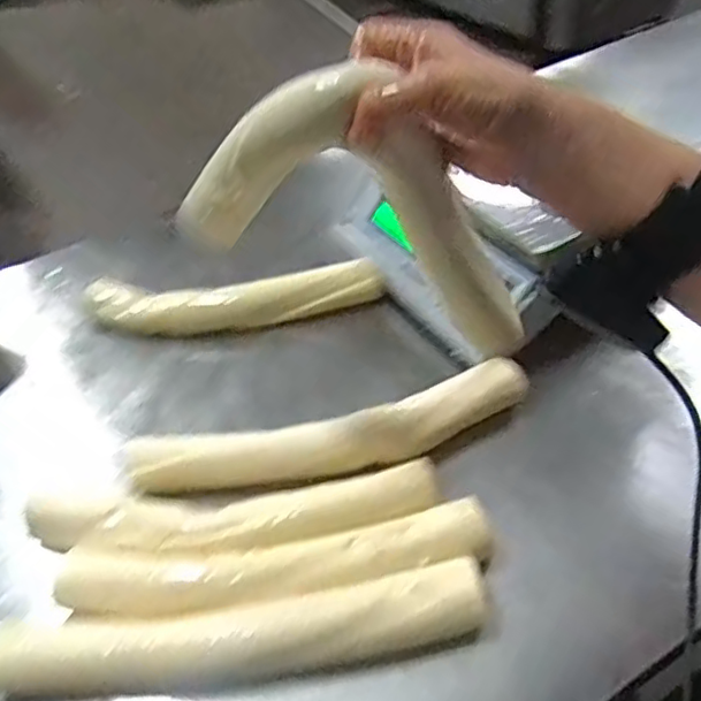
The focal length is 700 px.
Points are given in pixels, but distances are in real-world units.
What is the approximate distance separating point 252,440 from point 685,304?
0.36 metres

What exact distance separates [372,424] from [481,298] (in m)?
0.17

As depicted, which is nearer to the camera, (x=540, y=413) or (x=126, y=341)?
(x=540, y=413)

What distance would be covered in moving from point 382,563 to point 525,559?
0.12 meters

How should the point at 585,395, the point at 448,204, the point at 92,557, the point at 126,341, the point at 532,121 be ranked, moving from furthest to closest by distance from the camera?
the point at 126,341 > the point at 585,395 > the point at 92,557 > the point at 448,204 > the point at 532,121

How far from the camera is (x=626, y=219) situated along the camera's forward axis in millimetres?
351

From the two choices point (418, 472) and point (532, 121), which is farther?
point (418, 472)

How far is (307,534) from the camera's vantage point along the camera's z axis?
0.54 m

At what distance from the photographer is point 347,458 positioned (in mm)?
587

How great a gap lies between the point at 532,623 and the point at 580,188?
12.84 inches

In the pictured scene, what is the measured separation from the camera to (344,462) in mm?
586

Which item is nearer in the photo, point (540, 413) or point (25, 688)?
point (25, 688)

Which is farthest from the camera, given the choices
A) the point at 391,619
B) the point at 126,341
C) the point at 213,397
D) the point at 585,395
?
the point at 126,341

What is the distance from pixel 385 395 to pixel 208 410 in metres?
0.17

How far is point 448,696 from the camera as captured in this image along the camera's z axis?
0.48m

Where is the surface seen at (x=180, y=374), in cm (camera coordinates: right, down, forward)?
(-17.5, 2.4, 72.2)

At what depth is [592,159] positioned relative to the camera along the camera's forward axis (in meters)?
0.34

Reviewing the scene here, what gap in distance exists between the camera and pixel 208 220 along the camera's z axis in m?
0.46

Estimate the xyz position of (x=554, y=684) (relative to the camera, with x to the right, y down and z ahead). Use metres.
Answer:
(0.140, 0.228, 0.490)

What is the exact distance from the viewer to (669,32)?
1.22 m

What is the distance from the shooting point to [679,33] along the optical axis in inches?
47.78

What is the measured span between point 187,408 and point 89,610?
21.8cm

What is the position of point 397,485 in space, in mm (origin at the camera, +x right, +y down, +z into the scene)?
(37, 105, 553)
